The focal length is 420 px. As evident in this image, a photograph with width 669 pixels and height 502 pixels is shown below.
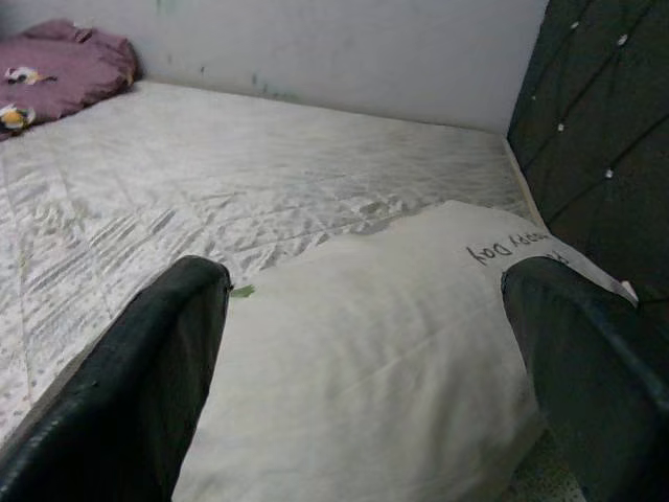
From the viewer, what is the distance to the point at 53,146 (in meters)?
0.979

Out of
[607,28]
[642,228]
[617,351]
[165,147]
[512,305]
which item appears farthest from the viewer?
[165,147]

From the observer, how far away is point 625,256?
577 mm

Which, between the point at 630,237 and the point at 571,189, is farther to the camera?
the point at 571,189

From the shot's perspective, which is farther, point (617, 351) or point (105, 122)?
point (105, 122)

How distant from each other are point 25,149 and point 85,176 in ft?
0.703

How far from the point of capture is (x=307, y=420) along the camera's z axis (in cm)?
30.1

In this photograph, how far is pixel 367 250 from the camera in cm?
46.9

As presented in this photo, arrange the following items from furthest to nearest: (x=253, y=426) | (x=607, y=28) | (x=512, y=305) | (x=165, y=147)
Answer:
(x=165, y=147), (x=607, y=28), (x=253, y=426), (x=512, y=305)

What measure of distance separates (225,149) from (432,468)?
35.86 inches

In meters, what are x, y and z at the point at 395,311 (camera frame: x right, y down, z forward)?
(0.054, 0.057, 0.378)

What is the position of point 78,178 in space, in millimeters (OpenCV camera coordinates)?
(-520, -139, 863)

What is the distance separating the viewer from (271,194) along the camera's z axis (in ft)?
2.876

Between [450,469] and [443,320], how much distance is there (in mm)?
119

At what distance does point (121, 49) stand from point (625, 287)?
151.9 cm

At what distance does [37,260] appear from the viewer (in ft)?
2.118

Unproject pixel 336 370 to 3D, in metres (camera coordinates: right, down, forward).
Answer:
(0.001, 0.096, 0.330)

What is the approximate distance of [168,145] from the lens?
1029 mm

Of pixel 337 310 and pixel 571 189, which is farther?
pixel 571 189

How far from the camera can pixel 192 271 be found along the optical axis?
89 mm

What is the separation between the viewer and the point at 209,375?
9.2 cm

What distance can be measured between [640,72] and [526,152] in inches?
17.45
